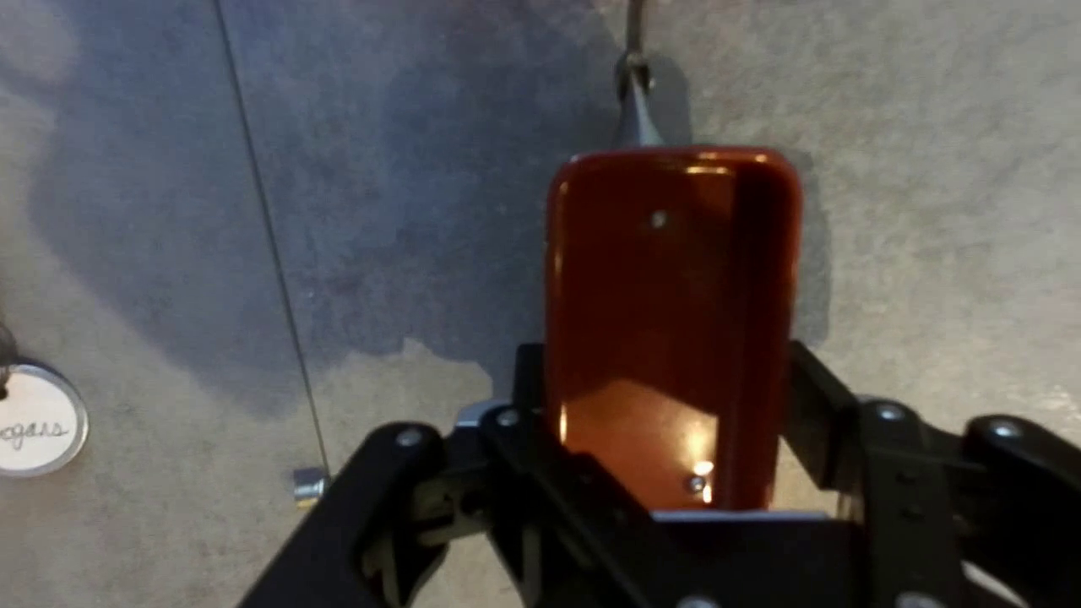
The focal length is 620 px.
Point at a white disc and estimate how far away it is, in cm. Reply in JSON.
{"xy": [43, 410], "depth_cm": 16.6}
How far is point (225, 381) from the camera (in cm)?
16.8
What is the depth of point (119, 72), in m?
0.151
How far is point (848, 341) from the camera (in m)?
0.169
